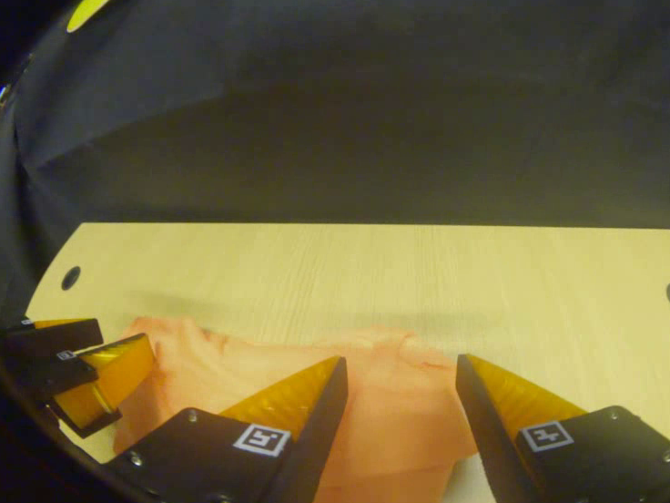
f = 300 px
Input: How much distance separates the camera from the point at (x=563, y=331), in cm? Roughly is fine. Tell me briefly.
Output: The depth of the point at (x=563, y=331) is 25 cm.
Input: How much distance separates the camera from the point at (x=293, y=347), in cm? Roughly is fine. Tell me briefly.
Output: The depth of the point at (x=293, y=347) is 31 cm.
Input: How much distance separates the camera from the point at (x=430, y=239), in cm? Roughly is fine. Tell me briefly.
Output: The depth of the point at (x=430, y=239) is 42 cm.
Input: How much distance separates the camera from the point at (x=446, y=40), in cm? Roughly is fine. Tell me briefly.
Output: The depth of the point at (x=446, y=40) is 18 cm.
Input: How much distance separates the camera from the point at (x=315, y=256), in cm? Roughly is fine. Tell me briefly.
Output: The depth of the point at (x=315, y=256) is 43 cm.
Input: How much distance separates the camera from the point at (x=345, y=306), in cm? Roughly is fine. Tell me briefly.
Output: The depth of the point at (x=345, y=306) is 35 cm.
